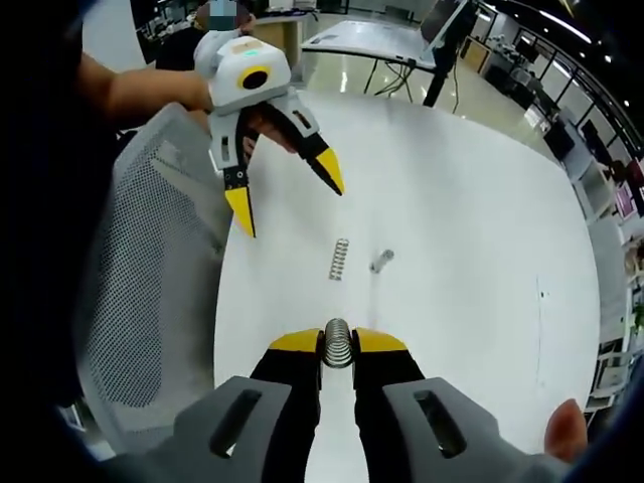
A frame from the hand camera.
**Question:** How far off is the point at (261, 324) from whoever took this picture?
**Answer:** 23.4 centimeters

**Question:** Report the depth value at the point at (170, 182).
**Answer:** 20.7 centimeters

**Question:** Need the farther of the point at (455, 173) and the point at (197, 394) from the camera.
**Answer:** the point at (455, 173)

**Question:** Now find how far the point at (359, 294) is from the point at (261, 324).
**Answer:** 12.7 centimeters

